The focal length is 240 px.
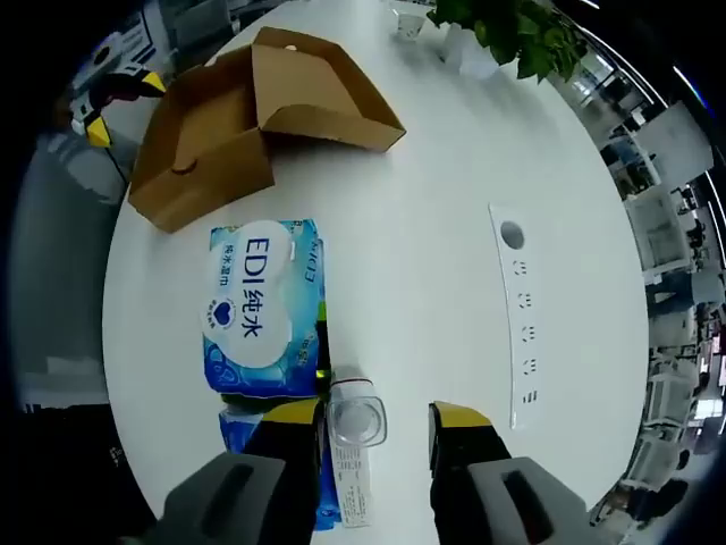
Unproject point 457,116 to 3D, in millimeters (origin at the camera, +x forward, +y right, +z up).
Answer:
(304, 136, 294)

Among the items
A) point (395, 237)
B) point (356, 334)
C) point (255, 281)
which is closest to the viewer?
point (255, 281)

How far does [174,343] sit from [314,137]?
0.30 meters

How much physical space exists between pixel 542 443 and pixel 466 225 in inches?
12.91

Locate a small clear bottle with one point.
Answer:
(356, 418)

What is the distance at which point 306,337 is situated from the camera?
0.18m

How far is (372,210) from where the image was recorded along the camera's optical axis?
24.8 cm

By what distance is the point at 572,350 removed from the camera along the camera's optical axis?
10.34 inches

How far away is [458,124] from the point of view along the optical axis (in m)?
0.30

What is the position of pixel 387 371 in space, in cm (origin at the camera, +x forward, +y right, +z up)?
(22.2, 1.1, -7.6)

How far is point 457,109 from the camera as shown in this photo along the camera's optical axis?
30.9 centimetres

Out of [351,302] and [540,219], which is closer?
[351,302]

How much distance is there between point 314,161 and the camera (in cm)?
24.9

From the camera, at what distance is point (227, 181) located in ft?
0.62

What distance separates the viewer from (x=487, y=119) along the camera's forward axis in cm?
31.7

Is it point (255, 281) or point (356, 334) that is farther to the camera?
point (356, 334)

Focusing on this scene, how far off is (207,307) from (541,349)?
1.190 feet

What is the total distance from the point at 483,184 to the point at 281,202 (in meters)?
0.26
